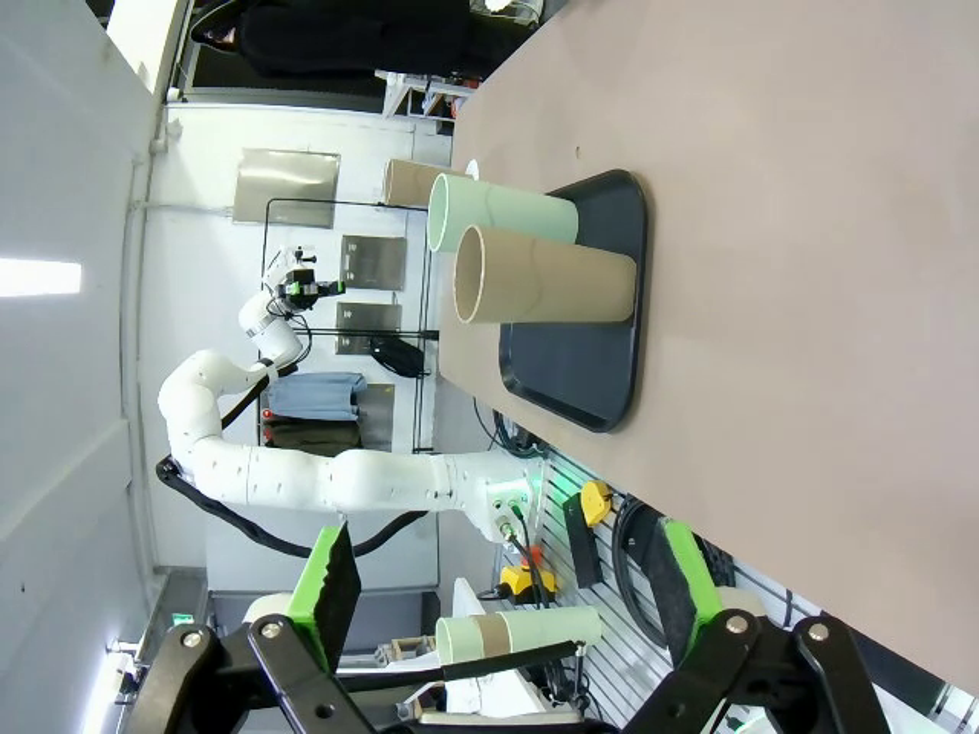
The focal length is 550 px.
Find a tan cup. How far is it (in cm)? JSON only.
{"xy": [514, 276], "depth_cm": 44.0}
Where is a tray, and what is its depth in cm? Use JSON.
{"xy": [572, 370], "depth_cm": 61.9}
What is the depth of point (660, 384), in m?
0.47
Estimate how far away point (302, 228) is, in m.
3.89
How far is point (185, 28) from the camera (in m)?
3.39
